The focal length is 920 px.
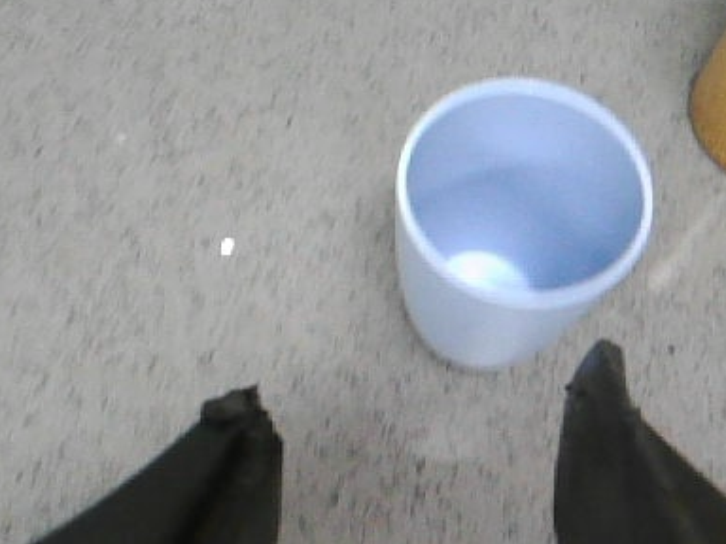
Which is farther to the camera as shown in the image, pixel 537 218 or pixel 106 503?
pixel 537 218

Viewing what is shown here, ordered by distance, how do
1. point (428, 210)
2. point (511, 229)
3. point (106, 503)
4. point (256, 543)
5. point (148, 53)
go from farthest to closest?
point (148, 53) → point (511, 229) → point (428, 210) → point (256, 543) → point (106, 503)

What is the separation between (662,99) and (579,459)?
1.105ft

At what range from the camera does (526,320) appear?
0.277 metres

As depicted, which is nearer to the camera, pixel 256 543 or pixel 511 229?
pixel 256 543

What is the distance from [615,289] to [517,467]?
0.284 feet

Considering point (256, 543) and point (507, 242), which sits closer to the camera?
point (256, 543)

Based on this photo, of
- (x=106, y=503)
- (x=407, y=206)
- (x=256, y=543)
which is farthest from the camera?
(x=407, y=206)

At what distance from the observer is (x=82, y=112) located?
16.09 inches

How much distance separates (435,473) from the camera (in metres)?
0.346

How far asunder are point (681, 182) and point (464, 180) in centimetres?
12.7

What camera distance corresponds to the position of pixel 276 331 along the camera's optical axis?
36.8 cm

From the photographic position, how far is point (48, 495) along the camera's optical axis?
341 millimetres

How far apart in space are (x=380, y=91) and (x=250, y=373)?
0.142 m

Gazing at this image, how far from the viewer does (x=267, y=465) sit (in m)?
0.112

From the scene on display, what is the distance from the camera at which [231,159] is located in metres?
0.400

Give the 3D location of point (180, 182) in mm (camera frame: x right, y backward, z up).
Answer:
(-76, -396, 38)

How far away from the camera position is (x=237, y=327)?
369 millimetres

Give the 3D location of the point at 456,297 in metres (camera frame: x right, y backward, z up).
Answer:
(0.028, -0.273, -0.008)

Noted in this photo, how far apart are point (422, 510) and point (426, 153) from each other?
0.134m

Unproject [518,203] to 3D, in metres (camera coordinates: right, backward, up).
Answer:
(0.058, -0.342, 0.026)

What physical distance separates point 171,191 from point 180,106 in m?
0.043

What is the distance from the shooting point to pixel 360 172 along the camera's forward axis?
39.9cm
